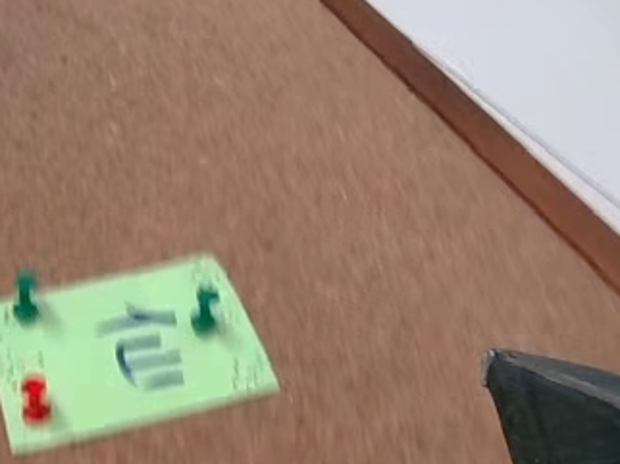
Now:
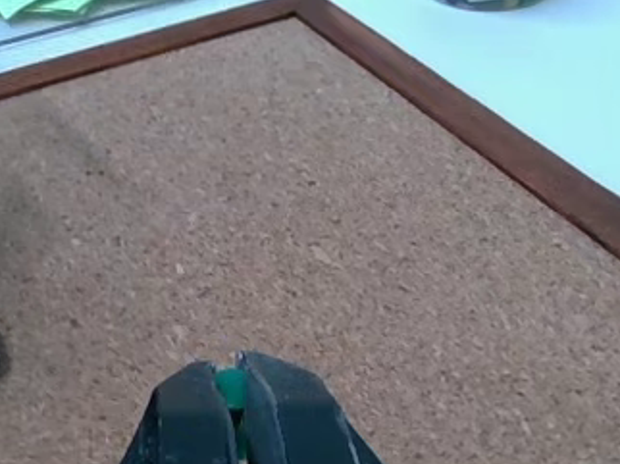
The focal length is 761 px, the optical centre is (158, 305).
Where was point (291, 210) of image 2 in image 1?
[198, 48]
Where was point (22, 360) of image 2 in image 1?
out of view
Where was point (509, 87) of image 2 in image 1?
out of view
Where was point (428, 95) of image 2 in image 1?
out of view
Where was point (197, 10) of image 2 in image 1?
out of view
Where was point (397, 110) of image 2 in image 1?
out of view
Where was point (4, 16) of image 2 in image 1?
out of view
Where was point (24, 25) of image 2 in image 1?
out of view
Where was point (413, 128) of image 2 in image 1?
out of view
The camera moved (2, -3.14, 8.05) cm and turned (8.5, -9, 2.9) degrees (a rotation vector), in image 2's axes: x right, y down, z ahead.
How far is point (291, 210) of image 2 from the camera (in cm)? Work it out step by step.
Match in image 1: (198, 48)
Lens distortion: small
Corrected for the turn = (198, 48) rotated by (-8.5, 9, -2.9) degrees = (306, 160)
Shift in y = 160 − 210 = -50 px
Pixels from centre = 160 − 305 = -145 px
Depth = (focal length × move down − pixels from centre × move ahead) ÷ shift = (761 × (-3.14) − (-145) × 8.05) ÷ (-50) = (-2389.54 − (-1167.25)) ÷ (-50) = -1222.29 ÷ (-50) = 24.4 cm
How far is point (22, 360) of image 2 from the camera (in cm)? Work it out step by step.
Match in image 1: out of view, so can't triangulate
Depth ≈ 20.2 cm
